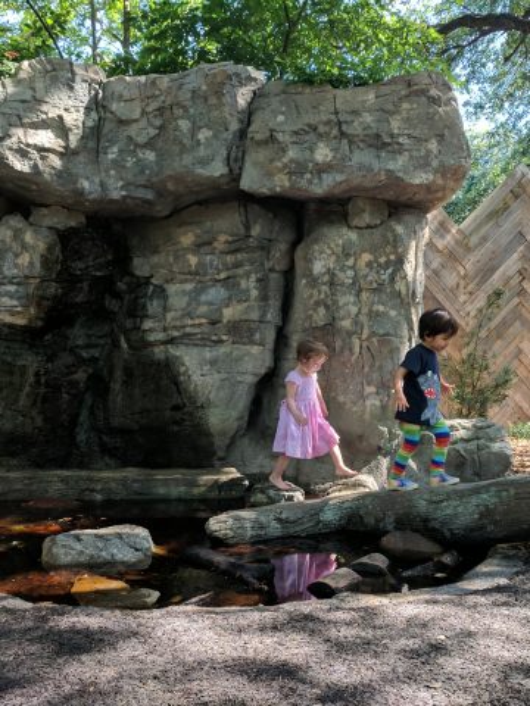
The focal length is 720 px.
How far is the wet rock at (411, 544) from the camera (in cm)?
430.5
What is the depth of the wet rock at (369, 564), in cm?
379.9
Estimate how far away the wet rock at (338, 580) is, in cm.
357.0
